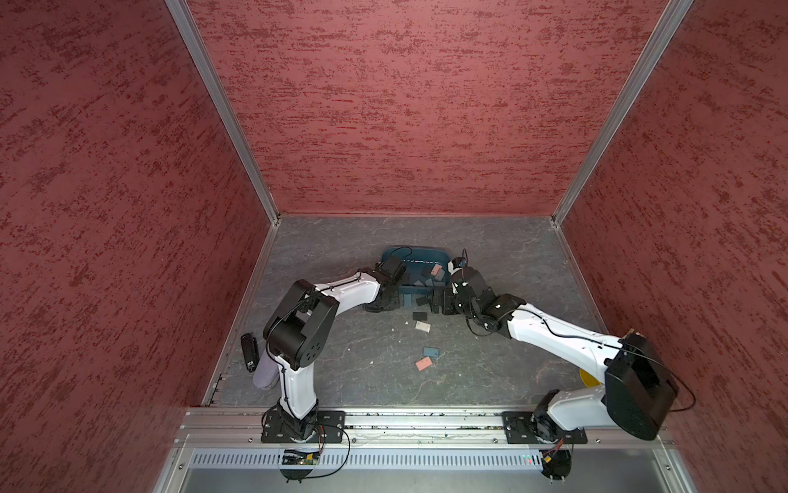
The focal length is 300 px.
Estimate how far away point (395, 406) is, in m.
0.798
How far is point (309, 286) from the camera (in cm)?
54.8
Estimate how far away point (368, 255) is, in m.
1.107
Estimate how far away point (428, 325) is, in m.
0.926
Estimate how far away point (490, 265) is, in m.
1.089
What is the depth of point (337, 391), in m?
0.813
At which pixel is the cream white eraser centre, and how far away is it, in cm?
(422, 325), 93.0 cm
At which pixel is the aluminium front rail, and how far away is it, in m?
(366, 429), 0.766 m
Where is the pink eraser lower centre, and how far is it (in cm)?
(426, 362), 85.4 cm
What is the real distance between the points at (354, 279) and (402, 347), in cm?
35.2
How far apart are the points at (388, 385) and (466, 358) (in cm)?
23.8
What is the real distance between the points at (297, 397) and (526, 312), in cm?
47.9
